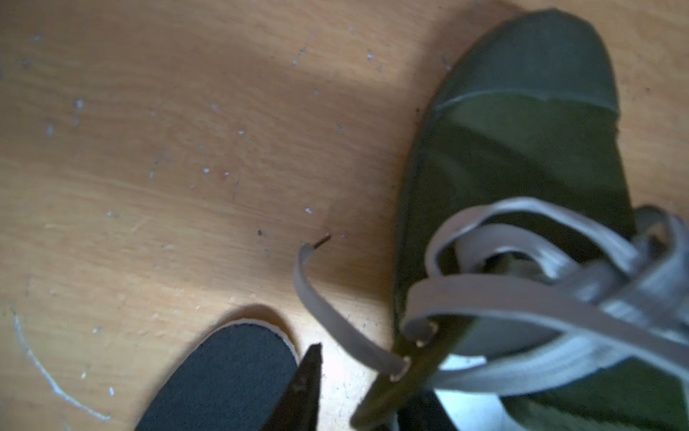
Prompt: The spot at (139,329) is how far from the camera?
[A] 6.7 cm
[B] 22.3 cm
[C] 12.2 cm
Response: C

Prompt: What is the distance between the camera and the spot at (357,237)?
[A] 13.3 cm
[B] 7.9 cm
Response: A

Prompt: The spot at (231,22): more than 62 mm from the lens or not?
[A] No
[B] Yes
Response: B

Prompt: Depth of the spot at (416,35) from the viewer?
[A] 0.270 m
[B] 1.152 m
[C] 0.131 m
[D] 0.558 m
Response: C

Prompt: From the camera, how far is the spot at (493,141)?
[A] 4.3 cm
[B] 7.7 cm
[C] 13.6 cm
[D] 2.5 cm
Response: C

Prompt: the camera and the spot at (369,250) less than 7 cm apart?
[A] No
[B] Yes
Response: A

